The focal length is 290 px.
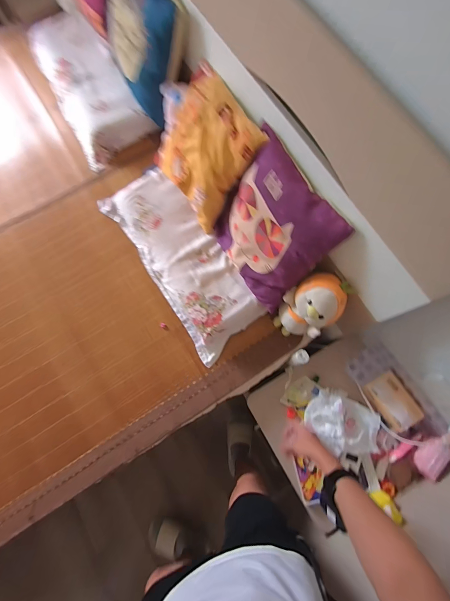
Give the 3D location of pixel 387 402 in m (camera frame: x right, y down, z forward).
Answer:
(0.482, 0.304, 0.868)

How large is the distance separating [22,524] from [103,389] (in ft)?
1.291

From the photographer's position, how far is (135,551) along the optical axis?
1237 millimetres

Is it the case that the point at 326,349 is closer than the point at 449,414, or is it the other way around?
the point at 449,414

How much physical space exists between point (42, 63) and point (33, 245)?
727 millimetres

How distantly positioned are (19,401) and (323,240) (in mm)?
974

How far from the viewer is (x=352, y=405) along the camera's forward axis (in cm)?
89.7

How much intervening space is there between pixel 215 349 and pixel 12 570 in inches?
49.20

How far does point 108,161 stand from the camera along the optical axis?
107.4 cm

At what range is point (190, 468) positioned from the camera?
4.451 feet

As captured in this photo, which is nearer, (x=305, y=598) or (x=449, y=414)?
(x=305, y=598)

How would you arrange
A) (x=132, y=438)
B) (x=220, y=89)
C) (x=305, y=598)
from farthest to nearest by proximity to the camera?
(x=132, y=438) → (x=220, y=89) → (x=305, y=598)

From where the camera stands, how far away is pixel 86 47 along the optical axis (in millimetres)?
1082

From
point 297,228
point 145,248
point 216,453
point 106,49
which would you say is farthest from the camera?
point 216,453

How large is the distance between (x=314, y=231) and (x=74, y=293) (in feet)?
2.499

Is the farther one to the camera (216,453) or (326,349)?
(216,453)

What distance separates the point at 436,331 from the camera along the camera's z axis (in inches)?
27.26

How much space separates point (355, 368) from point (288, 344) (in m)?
0.245

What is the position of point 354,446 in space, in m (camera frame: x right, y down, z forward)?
(0.367, 0.415, 0.829)

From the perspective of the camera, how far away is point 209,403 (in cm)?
87.8

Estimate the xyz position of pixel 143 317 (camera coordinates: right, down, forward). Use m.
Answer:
(-0.262, 0.054, 0.943)

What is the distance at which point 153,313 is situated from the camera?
94.2 cm

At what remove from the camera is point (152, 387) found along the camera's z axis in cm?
88.4
